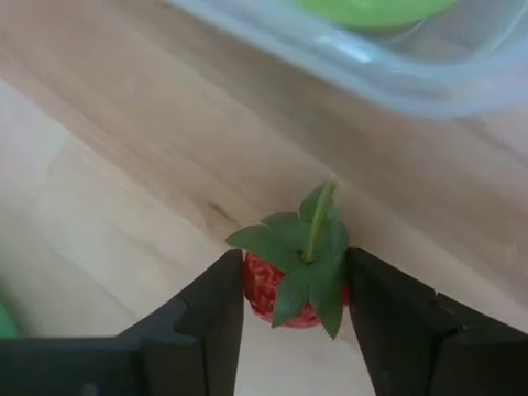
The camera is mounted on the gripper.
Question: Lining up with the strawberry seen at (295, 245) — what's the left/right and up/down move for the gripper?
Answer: 0.0 inches left and 0.3 inches up.

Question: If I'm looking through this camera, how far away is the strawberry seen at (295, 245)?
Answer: 4.0 inches.

